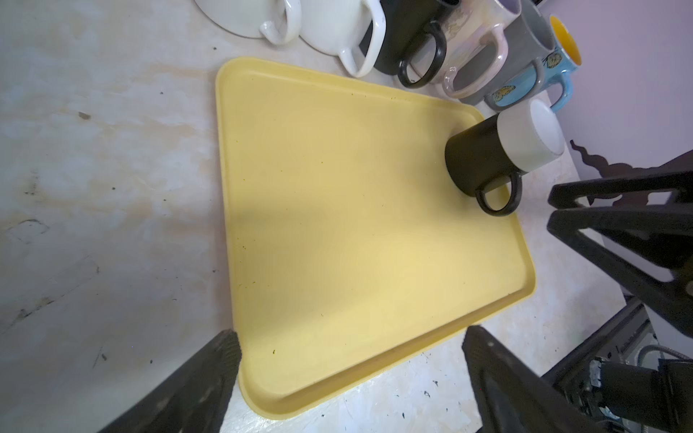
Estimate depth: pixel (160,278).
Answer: Around 6.3 inches
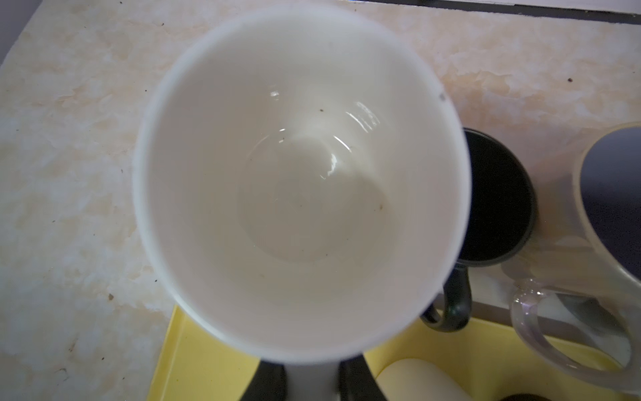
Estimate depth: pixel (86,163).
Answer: Around 10.8 inches
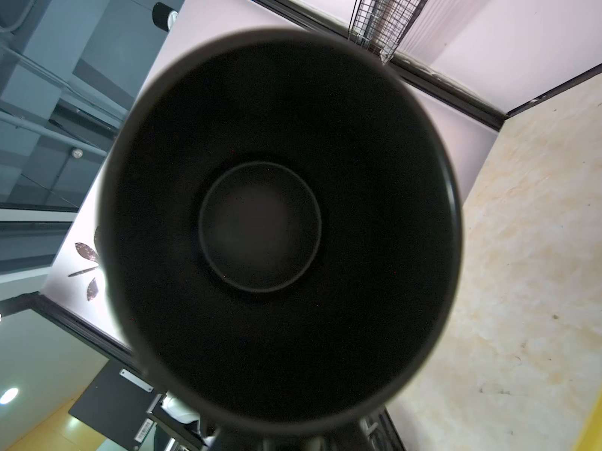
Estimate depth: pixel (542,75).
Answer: Around 21.6 inches
